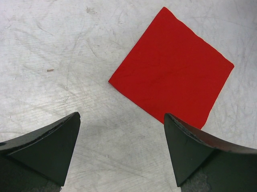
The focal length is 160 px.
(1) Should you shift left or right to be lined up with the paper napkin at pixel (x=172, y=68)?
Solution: right
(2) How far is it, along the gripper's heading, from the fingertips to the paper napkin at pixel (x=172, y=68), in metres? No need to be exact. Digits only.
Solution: 0.16
